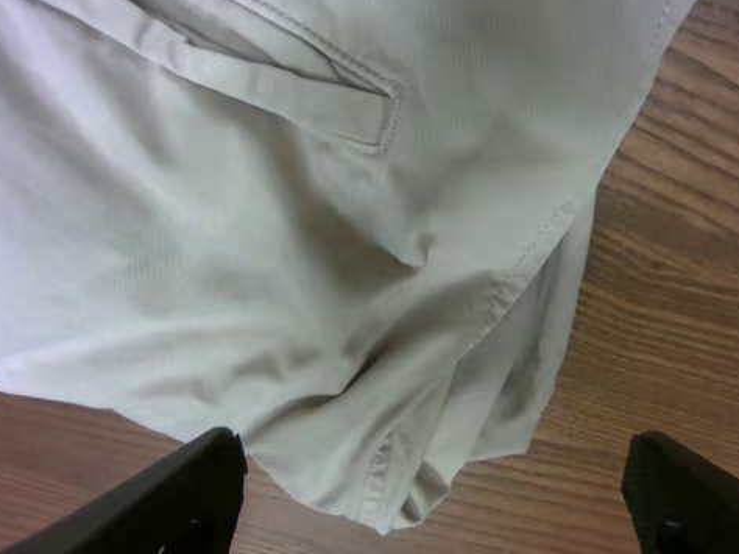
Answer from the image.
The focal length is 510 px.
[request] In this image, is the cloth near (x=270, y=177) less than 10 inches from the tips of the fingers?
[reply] yes
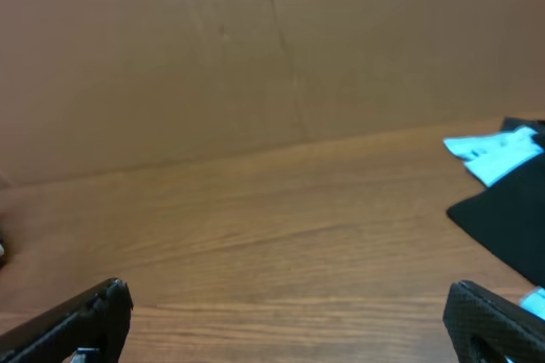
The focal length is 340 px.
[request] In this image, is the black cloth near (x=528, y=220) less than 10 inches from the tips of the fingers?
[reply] no
